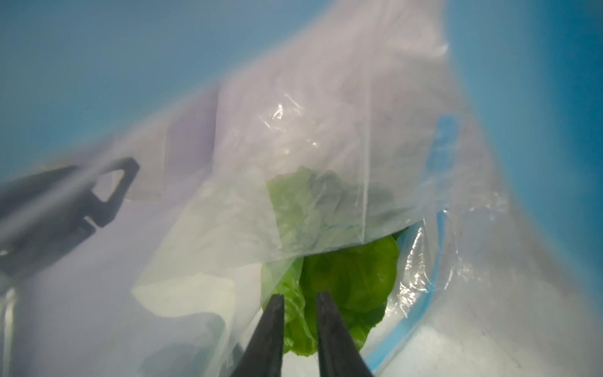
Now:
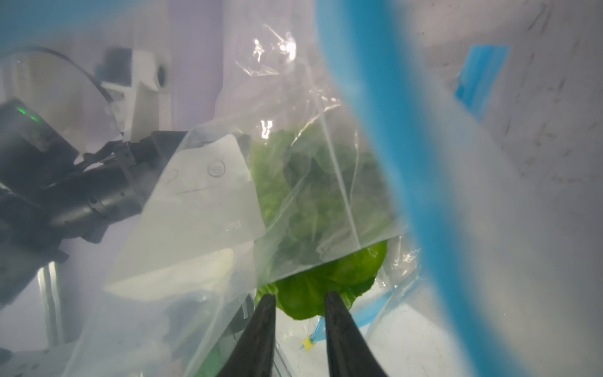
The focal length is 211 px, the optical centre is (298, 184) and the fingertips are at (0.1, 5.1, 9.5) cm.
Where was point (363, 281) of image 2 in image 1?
[375, 308]
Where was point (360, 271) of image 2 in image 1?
[372, 299]
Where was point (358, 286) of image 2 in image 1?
[370, 315]
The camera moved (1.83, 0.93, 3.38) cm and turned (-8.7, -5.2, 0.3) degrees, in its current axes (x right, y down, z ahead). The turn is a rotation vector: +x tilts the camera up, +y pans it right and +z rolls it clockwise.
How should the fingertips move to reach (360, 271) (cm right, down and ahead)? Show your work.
Same point in image 1: (372, 299)
Lens distortion: small, but non-square pixels can throw off triangulation
Depth: about 12.8 cm
Right of the camera: about 3.8 cm
Down from the camera: about 4.9 cm
From the fingertips = (right, down, depth) - fingertips = (3.8, 4.9, 12.8) - (0.1, 5.1, 9.5) = (3.7, -0.2, 3.3) cm
Between the fingers? no
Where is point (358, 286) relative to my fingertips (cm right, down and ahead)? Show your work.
Same point in image 1: (370, 315)
Lens distortion: small, but non-square pixels can throw off triangulation
Depth: about 12.8 cm
Right of the camera: about 3.6 cm
Down from the camera: about 5.7 cm
From the fingertips = (right, down, depth) - fingertips = (3.6, 5.7, 12.8) - (0.1, 5.1, 9.5) = (3.5, 0.6, 3.3) cm
Between the fingers? no
